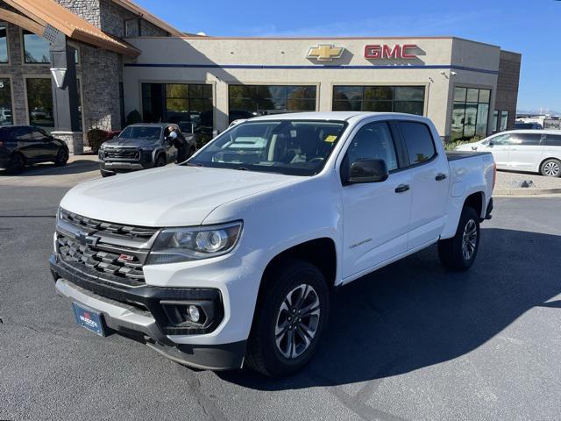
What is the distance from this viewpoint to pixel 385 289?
207 inches

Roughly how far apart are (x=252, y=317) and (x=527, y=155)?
53.7 ft

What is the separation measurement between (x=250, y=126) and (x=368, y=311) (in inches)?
85.2

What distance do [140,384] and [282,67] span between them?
78.2 feet

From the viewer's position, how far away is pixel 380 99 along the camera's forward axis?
997 inches

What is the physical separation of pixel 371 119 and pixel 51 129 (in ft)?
77.7

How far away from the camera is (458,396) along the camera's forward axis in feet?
10.6

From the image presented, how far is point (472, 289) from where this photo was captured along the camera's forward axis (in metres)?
5.30

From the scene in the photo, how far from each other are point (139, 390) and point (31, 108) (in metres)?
24.9

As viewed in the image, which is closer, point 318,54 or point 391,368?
point 391,368

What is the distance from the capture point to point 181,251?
2.83 m

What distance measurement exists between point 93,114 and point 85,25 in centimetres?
417

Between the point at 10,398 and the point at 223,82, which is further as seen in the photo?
the point at 223,82

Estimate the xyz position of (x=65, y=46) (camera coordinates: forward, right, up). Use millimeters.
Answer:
(19391, -8725, 6664)

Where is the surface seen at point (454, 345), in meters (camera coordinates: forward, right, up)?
(3.96, 1.44, -1.11)

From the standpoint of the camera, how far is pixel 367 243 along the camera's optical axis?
398 cm

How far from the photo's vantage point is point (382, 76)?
24984 millimetres

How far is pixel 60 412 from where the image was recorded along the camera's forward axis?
296 centimetres

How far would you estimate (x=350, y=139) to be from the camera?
3.97m

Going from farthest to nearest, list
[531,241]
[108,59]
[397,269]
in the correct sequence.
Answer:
[108,59] → [531,241] → [397,269]

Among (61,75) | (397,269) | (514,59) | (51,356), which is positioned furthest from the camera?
(514,59)

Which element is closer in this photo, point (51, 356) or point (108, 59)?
point (51, 356)

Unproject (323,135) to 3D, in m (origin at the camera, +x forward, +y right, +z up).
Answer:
(4.09, 0.36, 0.64)
